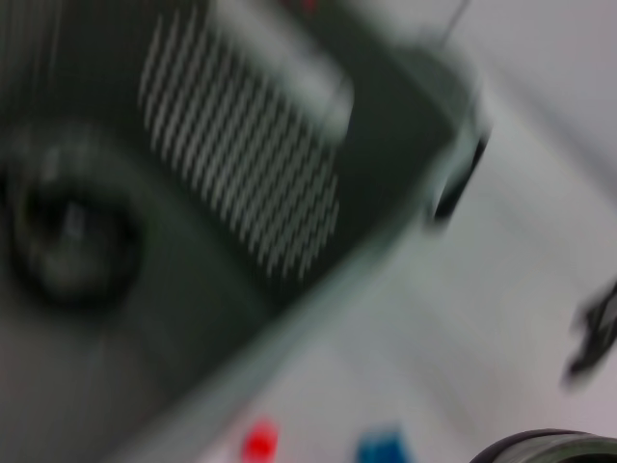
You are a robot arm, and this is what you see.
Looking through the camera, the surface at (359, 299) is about 48.8 centimetres away.
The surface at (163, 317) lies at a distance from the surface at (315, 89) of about 38.1 centimetres.
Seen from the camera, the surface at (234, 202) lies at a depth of 40.0 centimetres.
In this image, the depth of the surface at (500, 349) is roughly 53.1 centimetres.
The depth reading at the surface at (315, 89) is 67.4 centimetres.
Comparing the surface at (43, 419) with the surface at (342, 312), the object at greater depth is the surface at (342, 312).
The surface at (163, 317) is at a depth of 38.2 centimetres.
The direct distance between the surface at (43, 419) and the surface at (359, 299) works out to 25.8 centimetres.
